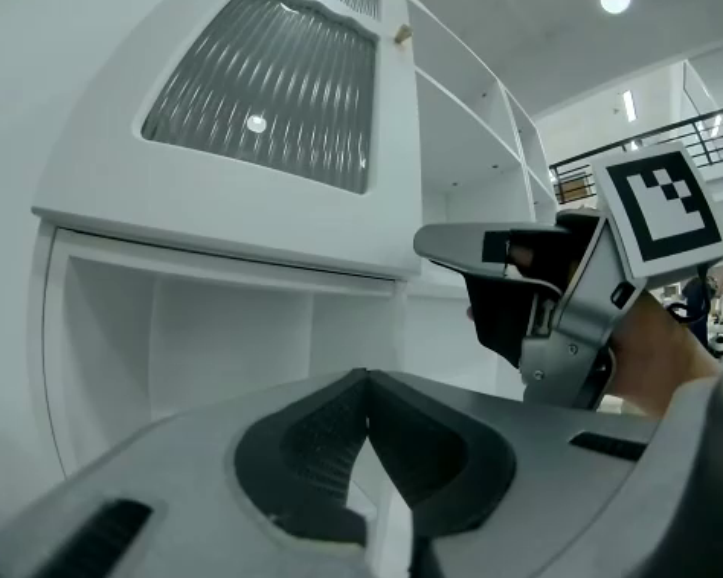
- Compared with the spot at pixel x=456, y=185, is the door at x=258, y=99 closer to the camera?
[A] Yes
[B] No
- [A]
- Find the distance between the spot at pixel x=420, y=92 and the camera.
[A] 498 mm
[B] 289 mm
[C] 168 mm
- [B]
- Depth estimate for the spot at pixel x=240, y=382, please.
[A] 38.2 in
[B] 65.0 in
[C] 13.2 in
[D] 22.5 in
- [C]
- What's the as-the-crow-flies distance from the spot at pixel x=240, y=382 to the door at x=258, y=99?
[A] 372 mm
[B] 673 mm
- [A]
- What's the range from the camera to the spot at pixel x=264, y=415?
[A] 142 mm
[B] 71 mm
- [B]
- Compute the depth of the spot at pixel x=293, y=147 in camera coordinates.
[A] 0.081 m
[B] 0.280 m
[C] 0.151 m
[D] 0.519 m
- [C]
